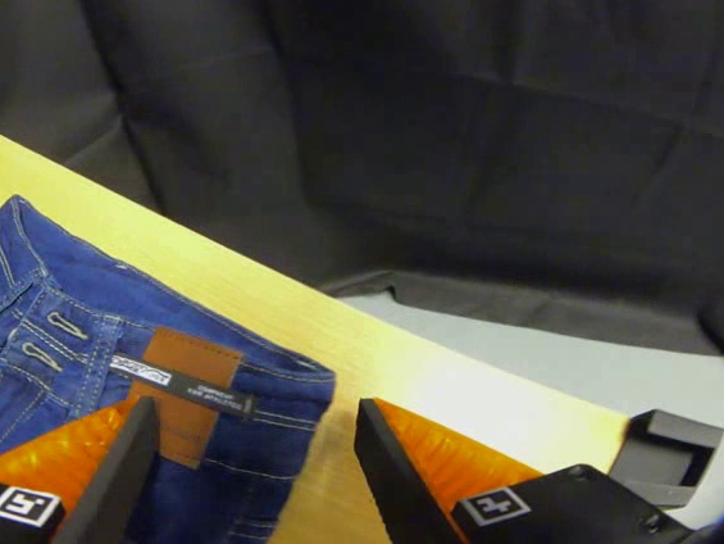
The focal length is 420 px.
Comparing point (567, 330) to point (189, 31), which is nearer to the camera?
point (189, 31)

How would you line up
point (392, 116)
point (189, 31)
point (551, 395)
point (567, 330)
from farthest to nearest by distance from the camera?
point (567, 330) → point (392, 116) → point (189, 31) → point (551, 395)

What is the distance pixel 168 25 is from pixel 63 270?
45.5 centimetres

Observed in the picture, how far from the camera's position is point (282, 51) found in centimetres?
48.0

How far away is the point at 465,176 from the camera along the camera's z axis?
647 millimetres

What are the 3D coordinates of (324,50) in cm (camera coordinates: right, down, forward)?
(-3.1, -33.0, 47.4)

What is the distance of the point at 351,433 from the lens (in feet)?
0.546

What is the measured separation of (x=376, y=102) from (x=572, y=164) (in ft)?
1.093

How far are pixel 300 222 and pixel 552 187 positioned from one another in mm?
488

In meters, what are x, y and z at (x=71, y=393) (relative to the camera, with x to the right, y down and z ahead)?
(-0.116, 0.062, 0.134)

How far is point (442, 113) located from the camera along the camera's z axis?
54.2 cm

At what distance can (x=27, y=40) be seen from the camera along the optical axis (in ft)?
1.036

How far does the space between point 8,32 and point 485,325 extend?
1228 millimetres

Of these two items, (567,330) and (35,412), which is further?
(567,330)

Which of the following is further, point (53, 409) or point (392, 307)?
point (392, 307)

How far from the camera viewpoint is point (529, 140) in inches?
21.90

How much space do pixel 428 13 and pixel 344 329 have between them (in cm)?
44.6

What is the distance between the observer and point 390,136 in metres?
0.597

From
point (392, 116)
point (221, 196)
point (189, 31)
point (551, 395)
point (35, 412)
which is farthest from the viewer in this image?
point (221, 196)

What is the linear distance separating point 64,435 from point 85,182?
23.9 cm

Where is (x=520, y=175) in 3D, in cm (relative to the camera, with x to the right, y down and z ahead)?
(26.8, -16.6, 62.2)

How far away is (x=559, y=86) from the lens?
464 millimetres

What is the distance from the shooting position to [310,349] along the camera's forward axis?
0.185 metres
